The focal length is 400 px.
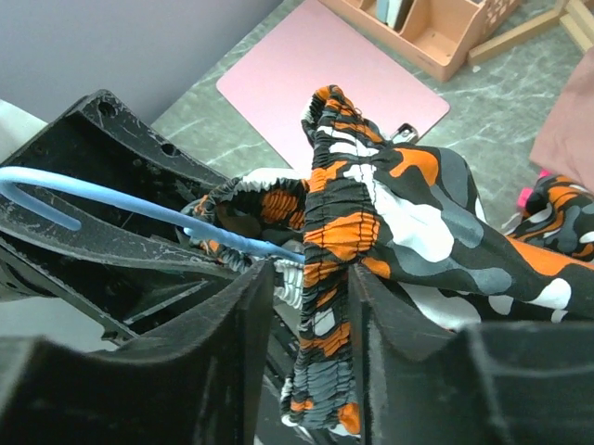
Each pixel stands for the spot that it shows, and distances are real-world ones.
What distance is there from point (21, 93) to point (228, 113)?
27.1 centimetres

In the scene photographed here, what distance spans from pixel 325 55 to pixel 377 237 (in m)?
0.55

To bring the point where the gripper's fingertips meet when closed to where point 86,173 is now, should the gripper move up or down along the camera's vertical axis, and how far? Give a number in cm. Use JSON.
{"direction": "up", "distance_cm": 4.0}

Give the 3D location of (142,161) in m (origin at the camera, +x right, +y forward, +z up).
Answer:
(-0.072, 0.195, 0.029)

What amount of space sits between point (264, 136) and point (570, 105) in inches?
16.38

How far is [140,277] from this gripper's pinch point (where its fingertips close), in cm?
8.4

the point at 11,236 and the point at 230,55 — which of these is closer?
the point at 11,236

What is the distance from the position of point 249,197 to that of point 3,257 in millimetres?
114

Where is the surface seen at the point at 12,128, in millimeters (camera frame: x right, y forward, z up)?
(-124, 183, 41)

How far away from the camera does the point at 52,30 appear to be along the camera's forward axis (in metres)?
0.52

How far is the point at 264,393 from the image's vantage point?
0.52 meters

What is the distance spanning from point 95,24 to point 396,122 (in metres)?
0.42

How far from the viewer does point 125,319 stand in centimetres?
18.7

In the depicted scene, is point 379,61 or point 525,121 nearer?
point 525,121

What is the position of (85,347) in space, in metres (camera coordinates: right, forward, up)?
(-0.313, 0.620, -0.185)

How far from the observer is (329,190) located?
14.4 cm

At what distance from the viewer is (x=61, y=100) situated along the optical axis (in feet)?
1.94

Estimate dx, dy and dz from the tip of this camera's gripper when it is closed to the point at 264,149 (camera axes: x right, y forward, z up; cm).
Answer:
(-5.3, 46.3, 12.8)

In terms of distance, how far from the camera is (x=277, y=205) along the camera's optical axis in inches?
6.63

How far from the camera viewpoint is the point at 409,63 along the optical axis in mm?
576

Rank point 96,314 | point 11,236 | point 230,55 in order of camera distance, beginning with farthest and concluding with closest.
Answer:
point 230,55
point 96,314
point 11,236

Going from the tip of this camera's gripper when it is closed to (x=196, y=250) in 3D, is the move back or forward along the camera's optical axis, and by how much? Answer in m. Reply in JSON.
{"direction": "forward", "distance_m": 0.022}

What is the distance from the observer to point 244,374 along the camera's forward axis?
4.59 inches

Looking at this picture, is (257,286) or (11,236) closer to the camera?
(257,286)

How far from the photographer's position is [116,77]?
61.4 cm

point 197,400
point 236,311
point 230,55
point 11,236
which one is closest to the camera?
point 197,400
